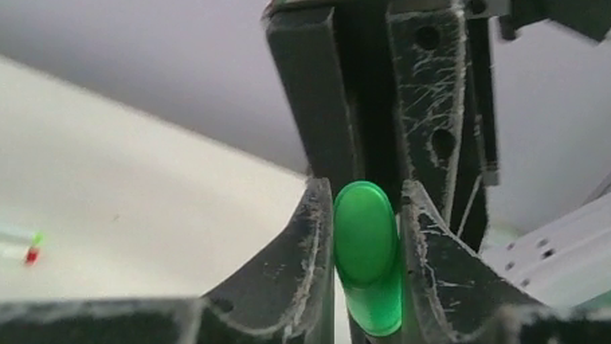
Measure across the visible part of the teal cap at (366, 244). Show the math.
Real size ~ 3.7 cm
Edges: (360, 181), (375, 335)
Size in the image = sqrt((375 - 360)**2 + (335 - 181)**2) = 155 px
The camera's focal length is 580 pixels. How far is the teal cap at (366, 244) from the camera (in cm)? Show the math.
Distance = focal length * real size / size in the image = 580 * 3.7 / 155 = 13.8 cm
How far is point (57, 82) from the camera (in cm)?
58.4
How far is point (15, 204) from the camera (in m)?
0.463
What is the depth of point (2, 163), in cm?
48.7
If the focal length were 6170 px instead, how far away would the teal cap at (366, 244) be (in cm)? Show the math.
Distance = focal length * real size / size in the image = 6170 * 3.7 / 155 = 147.3 cm
